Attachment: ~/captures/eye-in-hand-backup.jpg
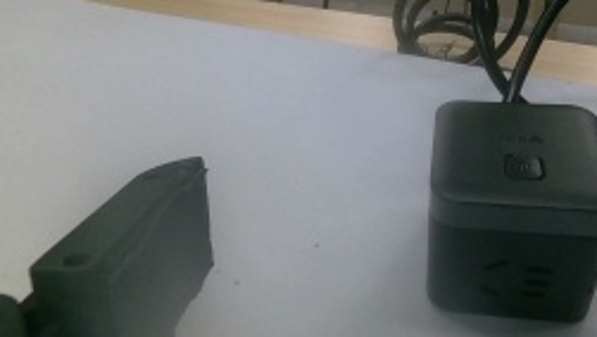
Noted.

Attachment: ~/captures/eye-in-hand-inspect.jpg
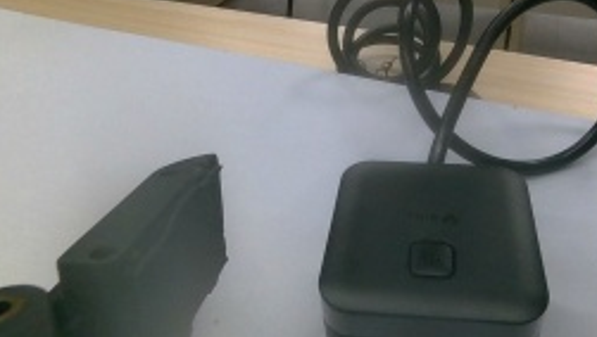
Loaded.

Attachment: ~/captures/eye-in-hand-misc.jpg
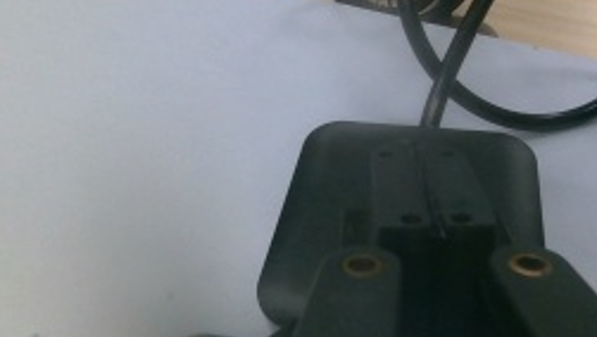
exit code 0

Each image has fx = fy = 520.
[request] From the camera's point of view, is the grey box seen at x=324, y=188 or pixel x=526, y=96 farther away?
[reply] pixel x=526, y=96
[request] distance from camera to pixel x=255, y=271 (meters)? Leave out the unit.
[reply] 0.180
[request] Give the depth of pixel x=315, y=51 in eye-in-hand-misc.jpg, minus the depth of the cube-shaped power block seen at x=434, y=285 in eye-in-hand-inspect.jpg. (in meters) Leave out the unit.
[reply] 0.128
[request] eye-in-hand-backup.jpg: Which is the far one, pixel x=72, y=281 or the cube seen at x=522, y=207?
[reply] cube seen at x=522, y=207
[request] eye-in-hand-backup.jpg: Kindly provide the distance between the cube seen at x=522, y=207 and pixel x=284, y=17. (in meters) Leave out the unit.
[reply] 0.371
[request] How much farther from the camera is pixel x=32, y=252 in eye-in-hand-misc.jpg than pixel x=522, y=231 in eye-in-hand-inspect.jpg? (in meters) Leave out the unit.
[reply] 0.059
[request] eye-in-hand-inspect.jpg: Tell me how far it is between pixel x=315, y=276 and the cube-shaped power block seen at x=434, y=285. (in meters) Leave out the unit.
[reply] 0.085
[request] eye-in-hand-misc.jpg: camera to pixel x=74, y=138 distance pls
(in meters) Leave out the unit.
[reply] 0.239
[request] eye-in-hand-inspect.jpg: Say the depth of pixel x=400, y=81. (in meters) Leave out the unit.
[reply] 0.320
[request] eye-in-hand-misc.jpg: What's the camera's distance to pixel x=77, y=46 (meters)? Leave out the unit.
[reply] 0.290
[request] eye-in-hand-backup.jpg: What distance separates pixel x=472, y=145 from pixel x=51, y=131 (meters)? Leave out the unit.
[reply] 0.259
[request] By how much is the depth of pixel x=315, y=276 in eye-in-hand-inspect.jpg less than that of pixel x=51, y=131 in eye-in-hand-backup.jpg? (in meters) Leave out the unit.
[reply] 0.117
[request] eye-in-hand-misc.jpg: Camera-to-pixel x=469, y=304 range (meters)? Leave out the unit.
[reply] 0.077
